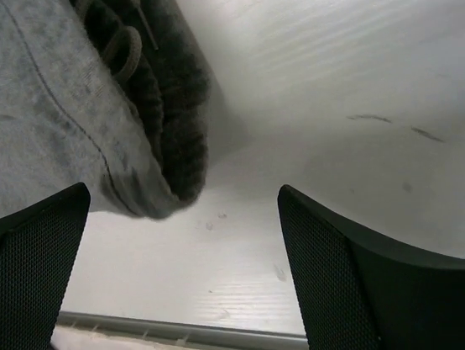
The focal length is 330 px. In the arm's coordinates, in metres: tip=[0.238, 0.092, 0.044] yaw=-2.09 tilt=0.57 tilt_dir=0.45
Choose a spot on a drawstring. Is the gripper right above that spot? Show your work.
Drawstring: at (117, 39)
Going straight down, the gripper lands at: (217, 150)
Error right in the picture ≈ -0.048 m
Error up in the picture ≈ 0.054 m
Picture right, in the arm's axes = (cos(yaw), sin(yaw)) = (cos(-2.09), sin(-2.09)) = (-0.496, -0.868)
Picture up, in the arm's axes = (-sin(yaw), cos(yaw)) = (0.868, -0.496)
Move = error right · picture right + error up · picture up = -0.048 · (-0.496, -0.868) + 0.054 · (0.868, -0.496) = (0.071, 0.015) m
Goal = tip + move = (0.238, 0.092) + (0.071, 0.015) = (0.309, 0.107) m
Distance to move = √(0.071² + 0.015²) = 0.073 m
Lined up (within 0.02 m)? 0.073 ≥ 0.02, so no
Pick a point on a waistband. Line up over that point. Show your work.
Waistband: at (172, 114)
Going straight down, the gripper lands at: (217, 150)
Error right in the picture ≈ -0.024 m
Error up in the picture ≈ 0.017 m
Picture right, in the arm's axes = (cos(yaw), sin(yaw)) = (cos(-2.09), sin(-2.09)) = (-0.496, -0.868)
Picture up, in the arm's axes = (-sin(yaw), cos(yaw)) = (0.868, -0.496)
Move = error right · picture right + error up · picture up = -0.024 · (-0.496, -0.868) + 0.017 · (0.868, -0.496) = (0.027, 0.012) m
Goal = tip + move = (0.238, 0.092) + (0.027, 0.012) = (0.265, 0.104) m
Distance to move = √(0.027² + 0.012²) = 0.030 m
Lined up before moving (within 0.02 m)? 0.030 ≥ 0.02, so no
